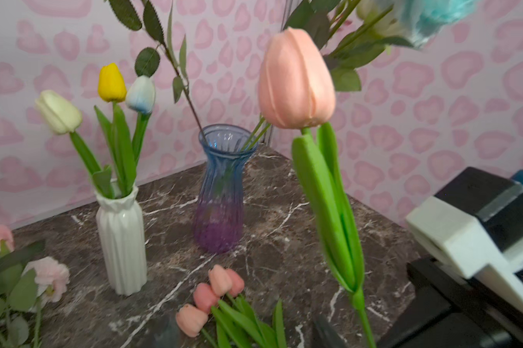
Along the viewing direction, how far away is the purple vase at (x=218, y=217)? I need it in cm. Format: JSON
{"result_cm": 47.8}

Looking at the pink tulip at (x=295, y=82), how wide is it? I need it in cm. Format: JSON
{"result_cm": 3.3}

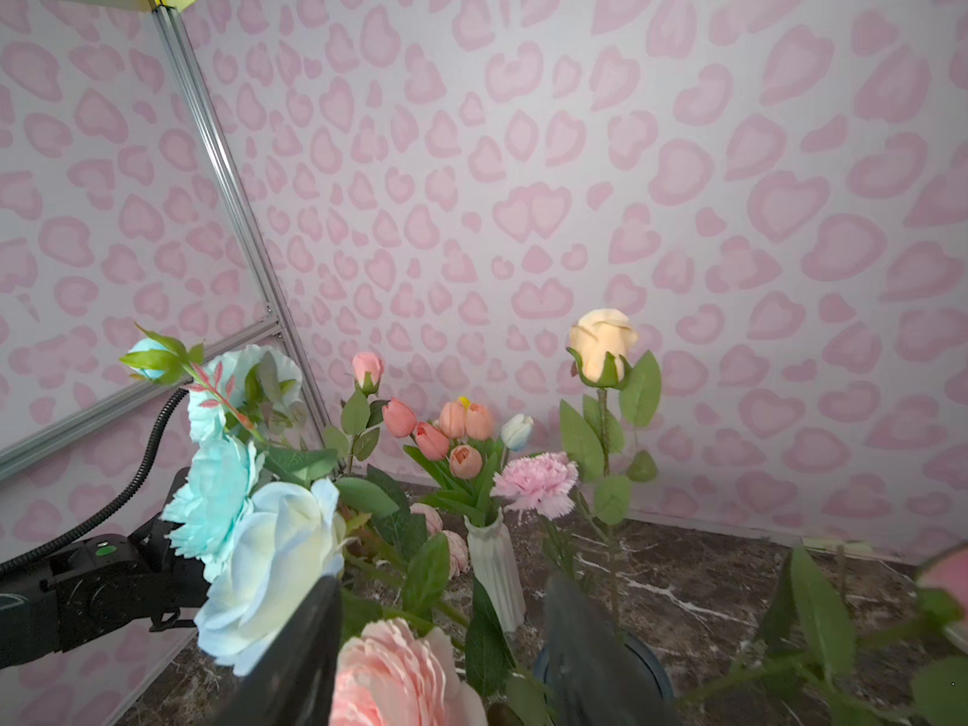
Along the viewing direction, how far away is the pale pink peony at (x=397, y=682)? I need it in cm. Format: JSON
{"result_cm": 16.6}

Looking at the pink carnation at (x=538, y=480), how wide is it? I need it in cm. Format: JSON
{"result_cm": 4.2}

